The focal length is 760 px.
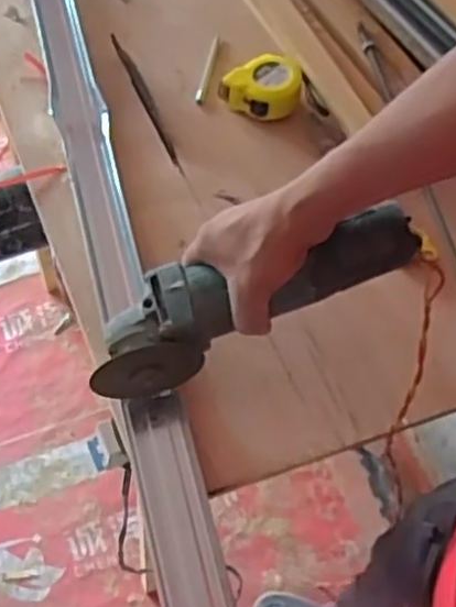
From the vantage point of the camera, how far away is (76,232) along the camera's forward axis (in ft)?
2.522

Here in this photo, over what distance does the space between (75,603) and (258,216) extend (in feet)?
3.633

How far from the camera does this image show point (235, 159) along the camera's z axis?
859 millimetres

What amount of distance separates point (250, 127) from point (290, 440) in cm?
37.3

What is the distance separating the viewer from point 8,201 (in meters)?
0.893

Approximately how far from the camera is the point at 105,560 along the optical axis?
1458 millimetres

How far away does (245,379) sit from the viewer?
2.354ft

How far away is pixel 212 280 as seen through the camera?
624 millimetres

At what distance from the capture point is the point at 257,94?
86.5 centimetres

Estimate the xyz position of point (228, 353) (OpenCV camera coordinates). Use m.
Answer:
(-0.002, 0.048, 0.726)

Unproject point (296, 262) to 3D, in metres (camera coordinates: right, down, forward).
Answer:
(0.049, -0.031, 0.594)

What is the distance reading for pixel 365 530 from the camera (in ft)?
5.020

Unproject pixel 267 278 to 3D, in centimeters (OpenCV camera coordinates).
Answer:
(2.7, -1.8, 59.7)

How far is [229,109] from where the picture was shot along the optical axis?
2.920 ft
